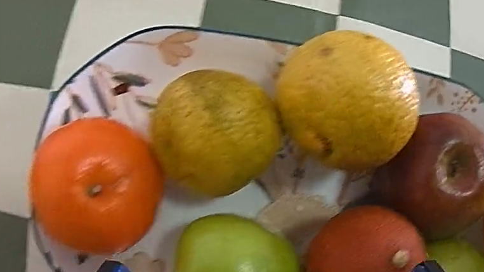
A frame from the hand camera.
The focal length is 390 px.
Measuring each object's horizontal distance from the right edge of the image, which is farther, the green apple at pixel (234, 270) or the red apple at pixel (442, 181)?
the green apple

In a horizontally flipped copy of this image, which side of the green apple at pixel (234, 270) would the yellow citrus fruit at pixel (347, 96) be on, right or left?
left

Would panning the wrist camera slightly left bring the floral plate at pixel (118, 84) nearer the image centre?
yes

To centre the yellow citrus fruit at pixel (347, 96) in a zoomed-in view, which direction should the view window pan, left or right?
right

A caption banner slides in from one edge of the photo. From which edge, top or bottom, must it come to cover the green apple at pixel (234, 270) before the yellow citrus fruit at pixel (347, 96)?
bottom

